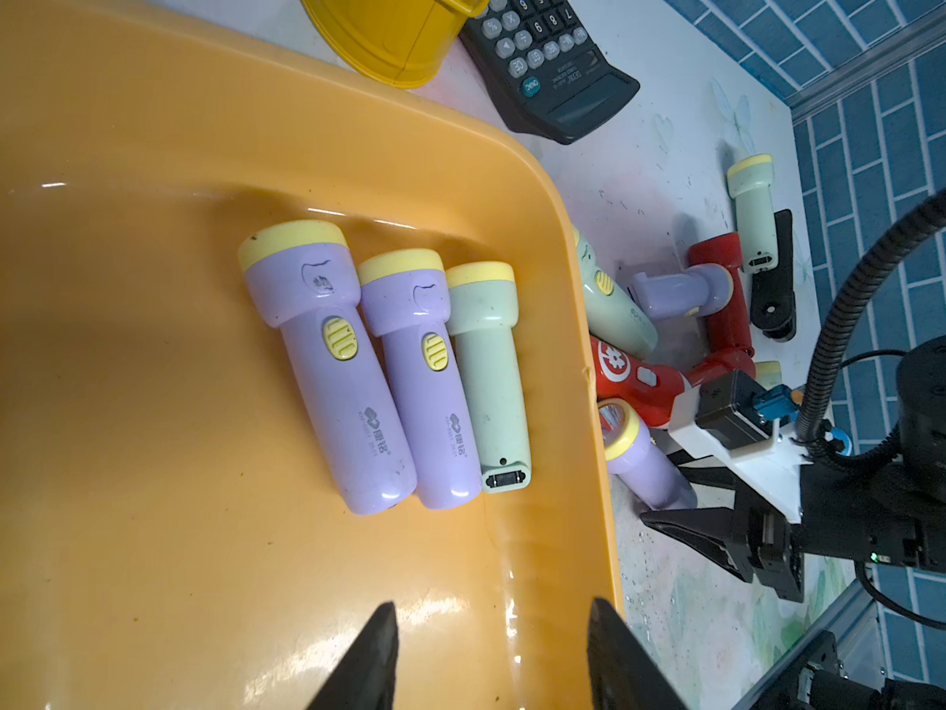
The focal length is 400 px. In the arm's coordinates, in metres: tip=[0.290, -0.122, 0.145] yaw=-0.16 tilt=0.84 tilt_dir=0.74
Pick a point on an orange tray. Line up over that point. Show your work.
Orange tray: pixel (160, 563)
Where the gripper would land: (345, 520)
Error right in the picture ~ -0.073 m
Error up in the picture ~ -0.009 m
Picture right, in the arm's axes = (cos(yaw), sin(yaw)) = (cos(-0.16), sin(-0.16)) = (0.987, -0.159)
Picture up, in the arm's axes = (-sin(yaw), cos(yaw)) = (0.159, 0.987)
Move = error right * picture right + error up * picture up = -0.073 * (0.987, -0.159) + (-0.009) * (0.159, 0.987) = (-0.073, 0.003) m
New position = tip + move = (0.290, -0.122) + (-0.073, 0.003) = (0.217, -0.119) m
Length of the move = sqrt((-0.073)**2 + 0.003**2) = 0.073 m
Already lined up (within 0.02 m)? 0.073 >= 0.02, so no
